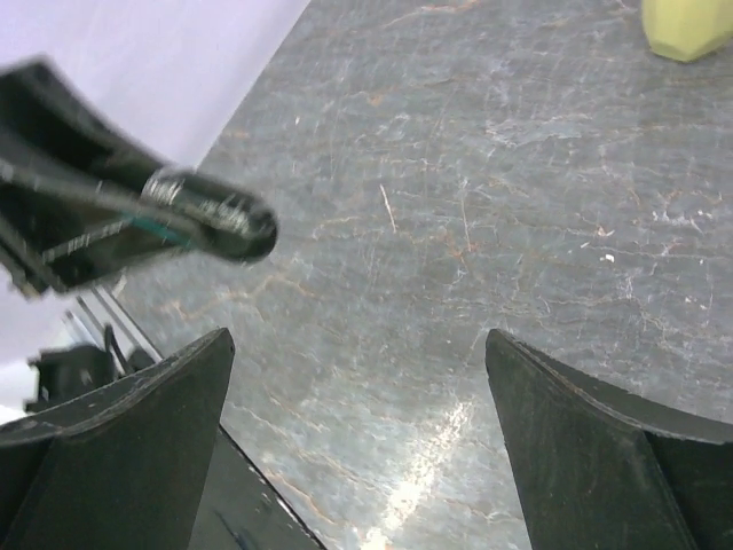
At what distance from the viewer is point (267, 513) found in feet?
1.450

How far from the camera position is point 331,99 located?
62.3 centimetres

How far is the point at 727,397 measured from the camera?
30.9 centimetres

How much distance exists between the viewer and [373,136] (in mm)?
558

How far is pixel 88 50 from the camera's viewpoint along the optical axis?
61.4 centimetres

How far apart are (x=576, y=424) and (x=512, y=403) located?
3.7 cm

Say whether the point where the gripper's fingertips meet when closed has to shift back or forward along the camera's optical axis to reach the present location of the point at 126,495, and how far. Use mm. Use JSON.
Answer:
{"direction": "back", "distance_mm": 67}

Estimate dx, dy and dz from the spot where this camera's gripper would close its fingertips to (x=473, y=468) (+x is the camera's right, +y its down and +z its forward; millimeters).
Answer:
(93, 139, 221)

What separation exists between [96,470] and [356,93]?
59.9cm

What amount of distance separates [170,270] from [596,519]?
66.7 cm

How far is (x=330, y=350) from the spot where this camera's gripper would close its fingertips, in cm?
33.6

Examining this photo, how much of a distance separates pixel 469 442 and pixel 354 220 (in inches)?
10.72

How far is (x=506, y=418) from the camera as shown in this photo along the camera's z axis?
0.129m

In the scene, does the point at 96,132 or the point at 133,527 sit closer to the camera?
the point at 133,527

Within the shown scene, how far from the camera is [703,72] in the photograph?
39.5cm

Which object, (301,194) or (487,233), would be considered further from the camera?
(301,194)

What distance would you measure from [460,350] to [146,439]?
1.146 ft

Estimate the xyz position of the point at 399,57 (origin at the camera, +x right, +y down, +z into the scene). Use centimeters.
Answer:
(4.6, -28.8, 58.8)

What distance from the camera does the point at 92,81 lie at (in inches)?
24.84

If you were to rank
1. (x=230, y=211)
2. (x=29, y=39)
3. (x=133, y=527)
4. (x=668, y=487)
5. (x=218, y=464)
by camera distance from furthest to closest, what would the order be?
(x=29, y=39), (x=218, y=464), (x=230, y=211), (x=133, y=527), (x=668, y=487)

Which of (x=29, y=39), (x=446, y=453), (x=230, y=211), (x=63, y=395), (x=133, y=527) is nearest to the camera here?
(x=133, y=527)

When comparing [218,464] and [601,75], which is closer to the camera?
[601,75]

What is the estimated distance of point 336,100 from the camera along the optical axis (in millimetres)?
618

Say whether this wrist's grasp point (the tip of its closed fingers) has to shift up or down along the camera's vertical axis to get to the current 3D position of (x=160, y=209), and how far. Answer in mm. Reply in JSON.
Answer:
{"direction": "up", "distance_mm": 53}

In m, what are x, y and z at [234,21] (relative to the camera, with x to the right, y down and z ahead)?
(-0.216, -0.423, 0.738)

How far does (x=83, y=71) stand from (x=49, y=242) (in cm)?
53.6

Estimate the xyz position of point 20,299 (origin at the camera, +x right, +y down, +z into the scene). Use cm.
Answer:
(-53.7, 3.7, 69.1)
